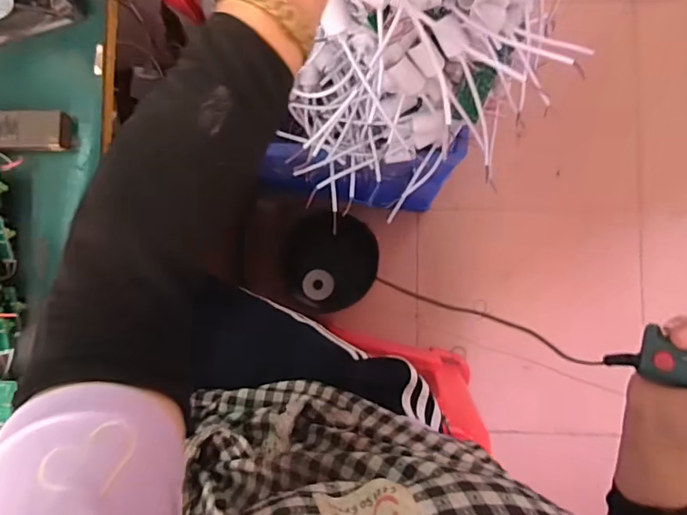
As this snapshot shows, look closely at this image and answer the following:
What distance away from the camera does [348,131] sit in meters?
0.68

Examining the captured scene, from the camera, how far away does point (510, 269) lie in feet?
3.96

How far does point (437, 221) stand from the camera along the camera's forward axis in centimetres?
121.2

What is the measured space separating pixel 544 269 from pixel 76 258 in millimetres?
1151

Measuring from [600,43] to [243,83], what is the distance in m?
1.24

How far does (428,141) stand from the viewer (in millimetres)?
670

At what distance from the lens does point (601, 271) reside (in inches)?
47.19

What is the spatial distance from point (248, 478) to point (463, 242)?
902mm

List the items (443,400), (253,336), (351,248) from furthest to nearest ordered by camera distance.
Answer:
(351,248)
(443,400)
(253,336)

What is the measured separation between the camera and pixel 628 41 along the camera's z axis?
1.22m

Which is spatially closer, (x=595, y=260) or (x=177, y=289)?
(x=177, y=289)

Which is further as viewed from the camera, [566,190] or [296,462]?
[566,190]

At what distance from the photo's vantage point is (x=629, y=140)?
1.26 m

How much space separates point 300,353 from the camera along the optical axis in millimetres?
648

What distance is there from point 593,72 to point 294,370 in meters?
1.08

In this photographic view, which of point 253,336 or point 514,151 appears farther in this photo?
point 514,151

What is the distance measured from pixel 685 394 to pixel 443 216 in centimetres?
89.4

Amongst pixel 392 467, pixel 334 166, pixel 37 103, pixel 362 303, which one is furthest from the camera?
pixel 362 303

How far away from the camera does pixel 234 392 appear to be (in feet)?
1.60

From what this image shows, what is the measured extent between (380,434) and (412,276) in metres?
0.80

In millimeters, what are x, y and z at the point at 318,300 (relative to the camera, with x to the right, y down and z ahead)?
(-56, 98, 1119)

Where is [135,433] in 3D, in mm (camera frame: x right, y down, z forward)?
(-89, 75, 210)

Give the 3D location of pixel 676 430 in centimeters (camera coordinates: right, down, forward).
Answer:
(22.1, 11.5, 33.5)
